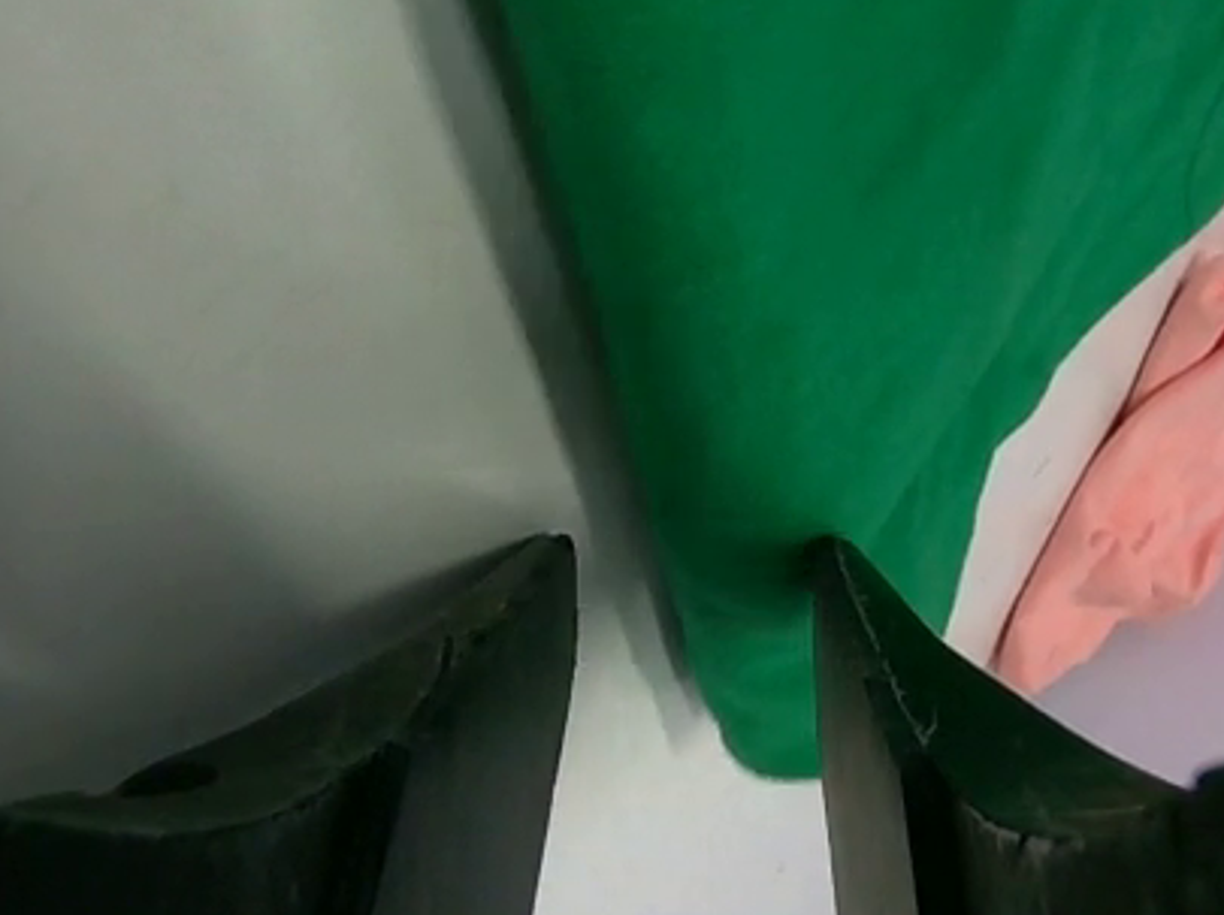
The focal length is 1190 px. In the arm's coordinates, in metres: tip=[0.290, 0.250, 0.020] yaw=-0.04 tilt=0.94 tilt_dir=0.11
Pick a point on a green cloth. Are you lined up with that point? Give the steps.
Green cloth: pixel (893, 1)
Where the gripper would land if lowered vertically: (689, 563)
Offset right in the image ≈ 0.022 m
Offset up in the image ≈ 0.068 m
Image right, in the arm's axes = (cos(yaw), sin(yaw)) = (cos(-0.04), sin(-0.04)) = (0.999, -0.040)
Image up, in the arm's axes = (-sin(yaw), cos(yaw)) = (0.040, 0.999)
Move = offset right × image right + offset up × image up = 0.022 × (0.999, -0.040) + 0.068 × (0.040, 0.999) = (0.025, 0.067) m
Target = tip + move = (0.290, 0.250) + (0.025, 0.067) = (0.315, 0.317) m
Distance to move = √(0.025² + 0.067²) = 0.072 m
Lined up (within 0.02 m)? 0.072 ≥ 0.02, so no
